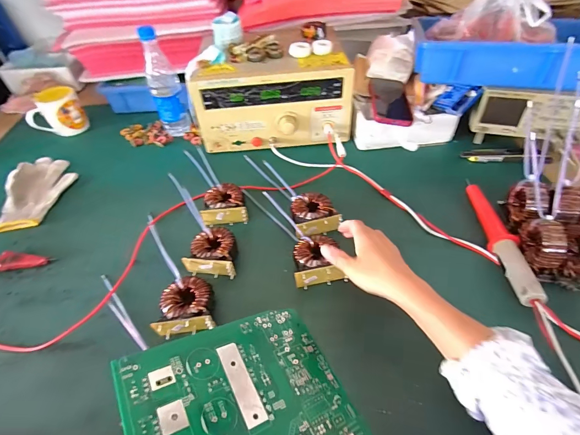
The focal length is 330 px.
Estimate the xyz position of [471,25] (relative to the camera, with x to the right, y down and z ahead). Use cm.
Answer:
(33.5, -35.5, 60.1)

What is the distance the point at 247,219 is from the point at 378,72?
1.448 ft

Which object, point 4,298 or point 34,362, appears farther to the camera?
point 4,298

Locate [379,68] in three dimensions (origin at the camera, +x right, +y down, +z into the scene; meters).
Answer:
(0.196, -0.325, 0.710)

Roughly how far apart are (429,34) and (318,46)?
8.90 inches

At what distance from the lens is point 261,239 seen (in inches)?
22.22

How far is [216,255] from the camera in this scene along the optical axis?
0.497 m

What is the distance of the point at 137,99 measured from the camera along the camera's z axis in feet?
2.836

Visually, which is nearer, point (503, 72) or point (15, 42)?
point (503, 72)

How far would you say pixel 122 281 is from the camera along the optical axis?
48.9cm

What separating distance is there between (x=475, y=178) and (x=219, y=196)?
0.501 metres

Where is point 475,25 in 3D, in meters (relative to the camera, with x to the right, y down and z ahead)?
(0.340, -0.352, 0.597)

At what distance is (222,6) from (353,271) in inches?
31.99

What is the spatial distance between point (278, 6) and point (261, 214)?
531 millimetres

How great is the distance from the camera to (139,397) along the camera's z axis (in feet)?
1.033

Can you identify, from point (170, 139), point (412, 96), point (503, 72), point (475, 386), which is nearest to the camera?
point (475, 386)

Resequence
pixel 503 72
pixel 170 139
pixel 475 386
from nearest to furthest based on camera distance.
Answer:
pixel 475 386, pixel 503 72, pixel 170 139

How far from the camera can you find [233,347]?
0.382 metres

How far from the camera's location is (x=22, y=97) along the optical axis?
2.960ft

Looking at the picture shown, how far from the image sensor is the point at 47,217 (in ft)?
2.045

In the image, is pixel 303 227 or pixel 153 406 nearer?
pixel 153 406

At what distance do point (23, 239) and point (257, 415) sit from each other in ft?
1.798

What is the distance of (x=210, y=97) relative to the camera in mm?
631
